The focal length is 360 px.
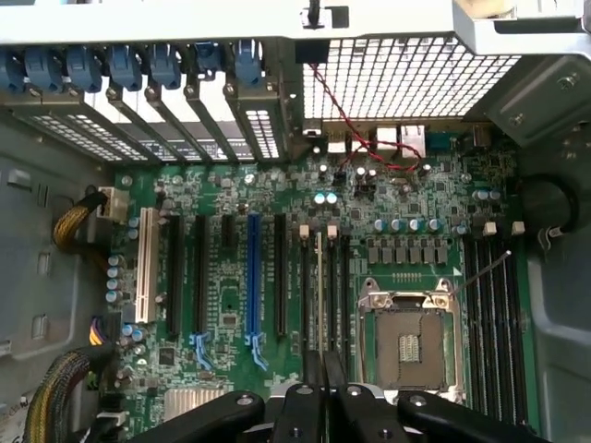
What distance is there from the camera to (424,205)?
0.930 feet

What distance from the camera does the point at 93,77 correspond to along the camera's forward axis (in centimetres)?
17.8

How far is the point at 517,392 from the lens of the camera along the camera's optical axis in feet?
0.849

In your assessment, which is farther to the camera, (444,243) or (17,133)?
(444,243)

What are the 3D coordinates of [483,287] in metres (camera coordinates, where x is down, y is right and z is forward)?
(0.046, 0.141, 0.269)

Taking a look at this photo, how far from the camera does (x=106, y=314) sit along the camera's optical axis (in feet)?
0.917

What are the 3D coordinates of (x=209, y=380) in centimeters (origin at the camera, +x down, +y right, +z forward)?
(11.7, -6.4, 27.2)

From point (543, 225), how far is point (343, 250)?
0.143 meters

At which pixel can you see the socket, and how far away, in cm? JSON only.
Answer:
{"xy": [410, 341], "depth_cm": 26.9}

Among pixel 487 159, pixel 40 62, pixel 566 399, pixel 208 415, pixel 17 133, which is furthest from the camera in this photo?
pixel 487 159

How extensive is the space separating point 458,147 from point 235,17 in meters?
0.211

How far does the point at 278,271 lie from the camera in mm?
278

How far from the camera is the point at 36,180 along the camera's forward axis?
21.9 centimetres

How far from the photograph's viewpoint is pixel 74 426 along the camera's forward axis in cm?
25.3

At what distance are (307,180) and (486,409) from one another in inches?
8.45

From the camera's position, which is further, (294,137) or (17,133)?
(294,137)

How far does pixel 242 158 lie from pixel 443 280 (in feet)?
0.592

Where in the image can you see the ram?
(319,276)

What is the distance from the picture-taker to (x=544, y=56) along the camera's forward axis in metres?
0.155
